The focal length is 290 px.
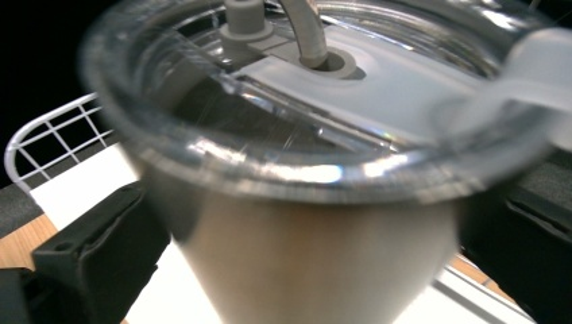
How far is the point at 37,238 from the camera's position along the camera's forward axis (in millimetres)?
425

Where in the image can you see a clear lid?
(317,101)

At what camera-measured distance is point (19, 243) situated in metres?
0.419

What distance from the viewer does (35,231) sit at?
17.12 inches

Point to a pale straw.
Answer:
[306, 31]
